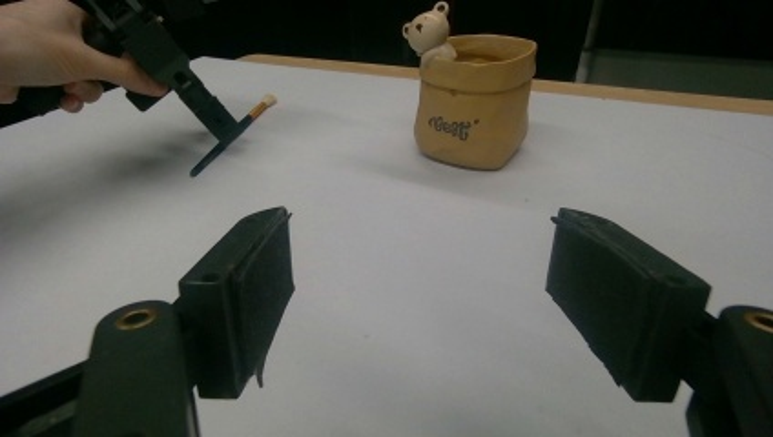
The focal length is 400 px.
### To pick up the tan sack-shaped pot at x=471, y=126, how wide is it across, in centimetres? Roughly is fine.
7 centimetres.

